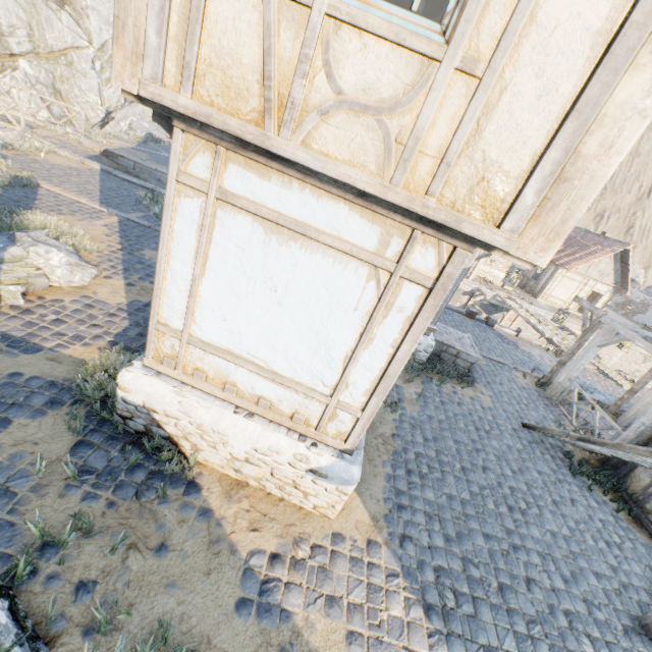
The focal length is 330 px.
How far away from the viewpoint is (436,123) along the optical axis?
2496mm

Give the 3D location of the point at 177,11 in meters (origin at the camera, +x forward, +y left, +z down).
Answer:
(2.52, 1.14, -2.43)

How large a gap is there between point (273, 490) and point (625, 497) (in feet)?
26.5

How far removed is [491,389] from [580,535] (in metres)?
4.20

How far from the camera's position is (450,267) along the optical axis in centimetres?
306

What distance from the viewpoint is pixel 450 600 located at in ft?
13.7

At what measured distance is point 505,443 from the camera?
7.56 metres

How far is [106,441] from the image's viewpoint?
430 centimetres

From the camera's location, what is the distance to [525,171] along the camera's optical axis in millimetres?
2516

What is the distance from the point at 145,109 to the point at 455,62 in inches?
1394

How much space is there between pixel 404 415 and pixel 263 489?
3678mm

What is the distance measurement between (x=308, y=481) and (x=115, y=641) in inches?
89.2

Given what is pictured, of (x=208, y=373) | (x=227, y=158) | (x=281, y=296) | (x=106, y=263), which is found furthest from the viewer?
(x=106, y=263)

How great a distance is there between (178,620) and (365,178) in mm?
4409

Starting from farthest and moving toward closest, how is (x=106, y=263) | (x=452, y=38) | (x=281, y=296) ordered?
(x=106, y=263) > (x=281, y=296) > (x=452, y=38)

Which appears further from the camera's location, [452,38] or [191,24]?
[191,24]

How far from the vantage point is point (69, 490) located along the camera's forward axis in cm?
369

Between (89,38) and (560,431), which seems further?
(89,38)

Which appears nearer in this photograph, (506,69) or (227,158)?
(506,69)

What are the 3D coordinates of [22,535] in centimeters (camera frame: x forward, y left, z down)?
(323, 300, 207)

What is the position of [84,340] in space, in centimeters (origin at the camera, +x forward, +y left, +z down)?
(563, 418, 26)

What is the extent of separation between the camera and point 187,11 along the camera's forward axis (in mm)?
2502

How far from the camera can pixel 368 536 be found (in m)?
4.49
